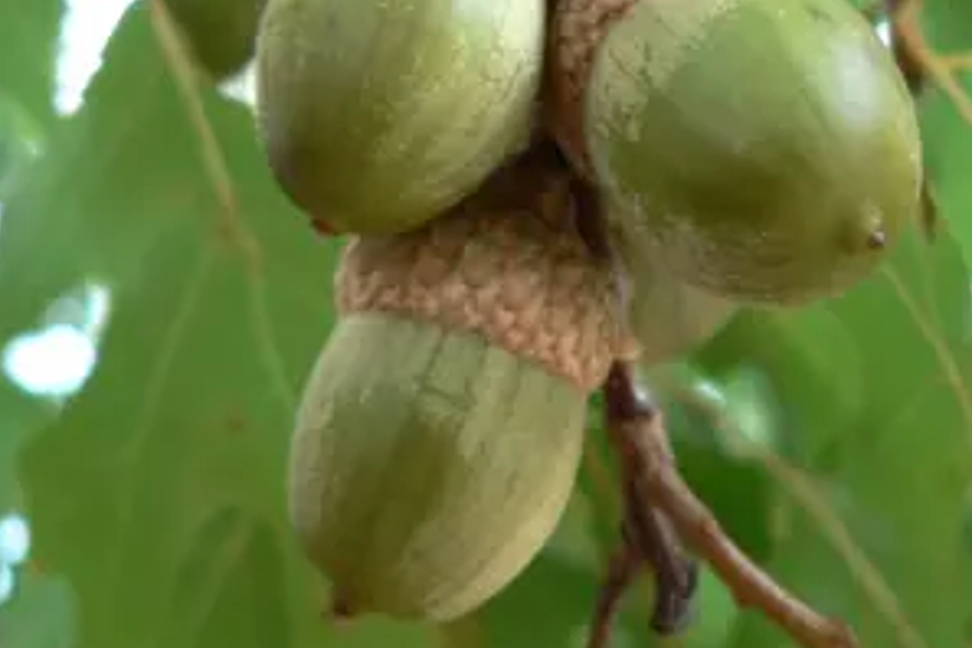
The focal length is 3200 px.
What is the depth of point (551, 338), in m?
0.172
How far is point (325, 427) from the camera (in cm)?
17.0
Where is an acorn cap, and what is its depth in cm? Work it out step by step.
Pixel: (502, 276)
Edge pixels: (351, 243), (620, 306)
Apparent span = √((620 - 351)² + (306 - 243)²) = 276 px
Real span ≈ 1.5 cm
Depth = focal length · real span / apparent span = 3200 · 1.5 / 276 = 17.4 cm
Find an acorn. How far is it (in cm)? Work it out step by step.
Pixel: (453, 400)
Edge pixels: (368, 613), (558, 162)
Apparent span = √((558 - 368)² + (613 - 162)²) = 489 px
Real span ≈ 2.6 cm
Depth = focal length · real span / apparent span = 3200 · 2.6 / 489 = 17.0 cm
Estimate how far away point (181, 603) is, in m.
0.234
